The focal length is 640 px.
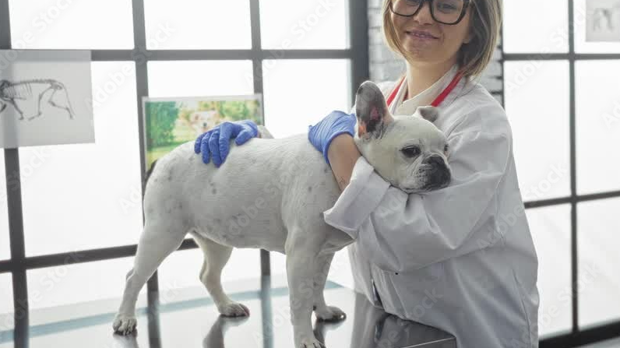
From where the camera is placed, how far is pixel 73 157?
2047mm

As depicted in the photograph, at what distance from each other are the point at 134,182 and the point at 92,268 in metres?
0.31

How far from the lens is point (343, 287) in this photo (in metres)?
1.80

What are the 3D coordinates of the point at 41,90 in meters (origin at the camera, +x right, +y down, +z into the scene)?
(-0.80, -0.25, 1.94)

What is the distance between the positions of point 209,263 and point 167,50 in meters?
0.91

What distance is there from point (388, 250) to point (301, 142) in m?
0.28

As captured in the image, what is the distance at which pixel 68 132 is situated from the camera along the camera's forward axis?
2.00m

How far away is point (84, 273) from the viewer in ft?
6.88

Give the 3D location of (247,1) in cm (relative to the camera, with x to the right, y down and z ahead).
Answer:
(-22, -60, 224)

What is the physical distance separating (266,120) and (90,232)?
702mm

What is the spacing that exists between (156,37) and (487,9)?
1.15 metres

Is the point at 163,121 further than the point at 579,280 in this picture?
No

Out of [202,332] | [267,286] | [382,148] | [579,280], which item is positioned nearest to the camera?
[382,148]

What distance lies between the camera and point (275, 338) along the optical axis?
4.50 feet

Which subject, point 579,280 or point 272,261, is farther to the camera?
point 579,280

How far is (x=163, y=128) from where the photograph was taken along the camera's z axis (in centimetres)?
212

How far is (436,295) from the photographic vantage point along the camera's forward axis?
138 cm

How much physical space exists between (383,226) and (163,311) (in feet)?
2.35

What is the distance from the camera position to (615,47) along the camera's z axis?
2.93m

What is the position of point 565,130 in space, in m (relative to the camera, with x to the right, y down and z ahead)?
(1.16, -0.20, 2.86)

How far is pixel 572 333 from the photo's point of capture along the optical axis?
2.94 m

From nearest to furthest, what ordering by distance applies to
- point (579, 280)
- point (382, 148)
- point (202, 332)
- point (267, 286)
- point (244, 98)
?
point (382, 148) < point (202, 332) < point (267, 286) < point (244, 98) < point (579, 280)

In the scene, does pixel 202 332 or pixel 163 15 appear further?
pixel 163 15
